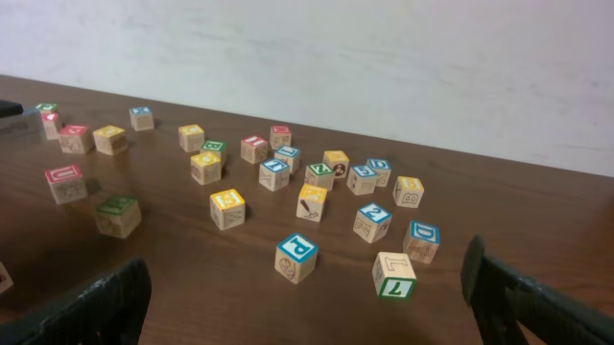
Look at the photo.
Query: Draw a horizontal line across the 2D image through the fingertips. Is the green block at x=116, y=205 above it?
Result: Yes.
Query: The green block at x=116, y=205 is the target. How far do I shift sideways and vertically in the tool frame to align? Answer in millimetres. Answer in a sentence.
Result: It's 192 mm left and 91 mm down in the gripper's frame.
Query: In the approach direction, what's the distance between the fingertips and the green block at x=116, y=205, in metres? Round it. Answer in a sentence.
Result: To be level with the green block at x=116, y=205, the gripper must still advance 0.20 m.
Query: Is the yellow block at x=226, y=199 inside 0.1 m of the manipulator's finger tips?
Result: no
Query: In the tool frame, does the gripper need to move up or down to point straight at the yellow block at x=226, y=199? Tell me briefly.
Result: It's down in the gripper's frame.
